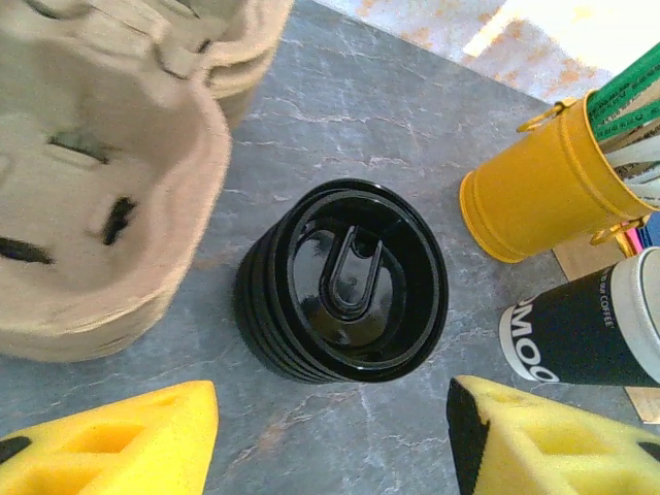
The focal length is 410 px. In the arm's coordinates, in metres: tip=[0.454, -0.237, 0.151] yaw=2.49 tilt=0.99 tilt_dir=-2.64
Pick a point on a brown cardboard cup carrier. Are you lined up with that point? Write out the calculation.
Brown cardboard cup carrier: pixel (116, 143)
Spot straight below the gripper: (194, 414)
Error right in the picture ≈ -0.058 m
Error up in the picture ≈ 0.098 m
Picture right, in the arm's axes = (cos(yaw), sin(yaw)) = (cos(2.49), sin(2.49)) = (-0.795, 0.606)
Picture up, in the arm's axes = (-sin(yaw), cos(yaw)) = (-0.606, -0.795)
Move = error right * picture right + error up * picture up = -0.058 * (-0.795, 0.606) + 0.098 * (-0.606, -0.795) = (-0.013, -0.113) m
New position = tip + move = (0.454, -0.237) + (-0.013, -0.113) = (0.441, -0.350) m
Distance to move = sqrt((-0.013)^2 + (-0.113)^2) = 0.114 m
Lined up (within 0.02 m)? 0.114 >= 0.02, so no
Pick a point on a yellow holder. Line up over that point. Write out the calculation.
Yellow holder: pixel (551, 190)
Spot straight below the gripper: (194, 414)
Error right in the picture ≈ 0.209 m
Error up in the picture ≈ 0.145 m
Picture right, in the arm's axes = (cos(yaw), sin(yaw)) = (cos(2.49), sin(2.49)) = (-0.795, 0.606)
Picture up, in the arm's axes = (-sin(yaw), cos(yaw)) = (-0.606, -0.795)
Move = error right * picture right + error up * picture up = 0.209 * (-0.795, 0.606) + 0.145 * (-0.606, -0.795) = (-0.254, 0.011) m
New position = tip + move = (0.454, -0.237) + (-0.254, 0.011) = (0.200, -0.226) m
Distance to move = sqrt((-0.254)^2 + 0.011^2) = 0.254 m
Lined up already (within 0.02 m)? 0.254 >= 0.02, so no
